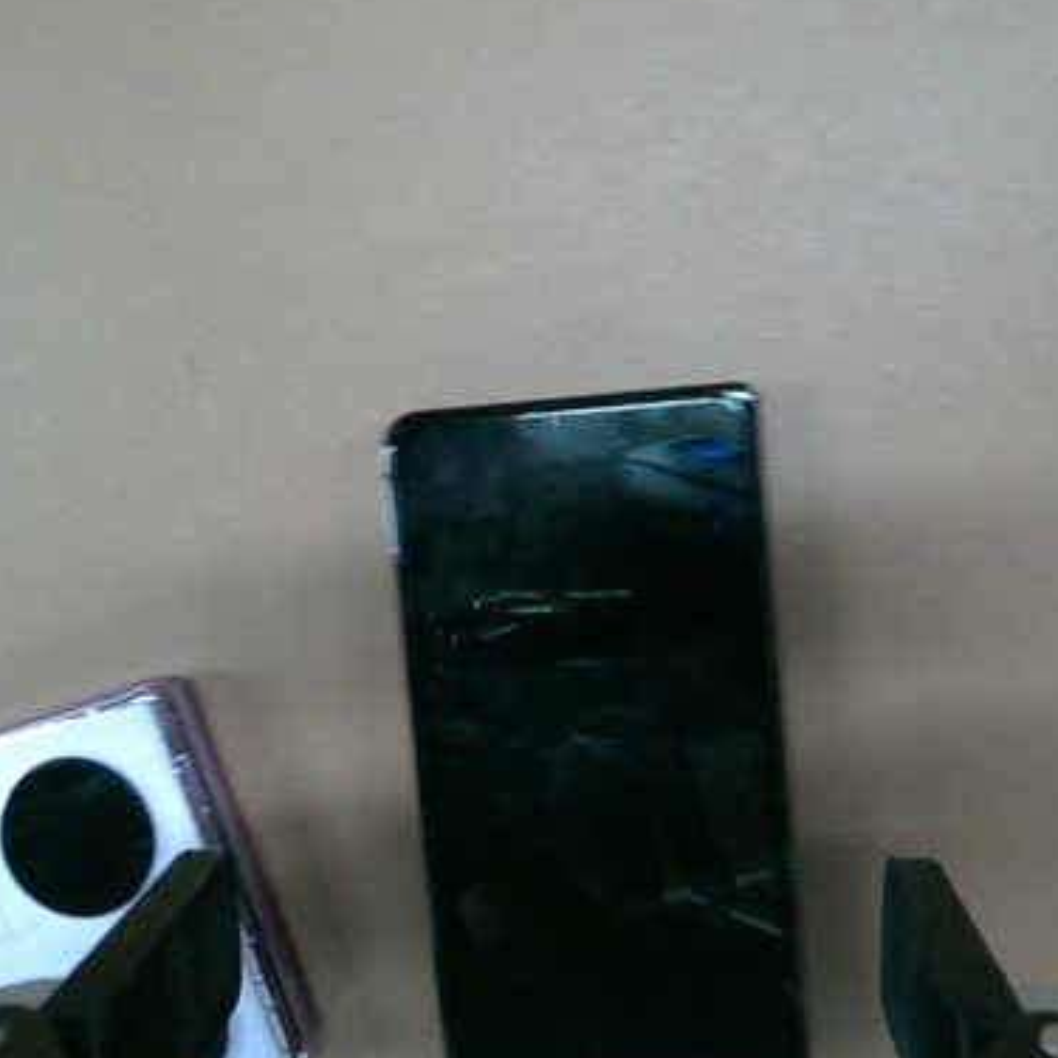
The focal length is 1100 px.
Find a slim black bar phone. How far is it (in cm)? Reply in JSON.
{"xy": [599, 763], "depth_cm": 20.6}
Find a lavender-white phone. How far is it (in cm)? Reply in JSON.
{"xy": [46, 864], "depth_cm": 21.1}
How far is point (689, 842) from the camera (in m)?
0.207
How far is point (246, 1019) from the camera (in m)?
0.212
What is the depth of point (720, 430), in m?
0.199
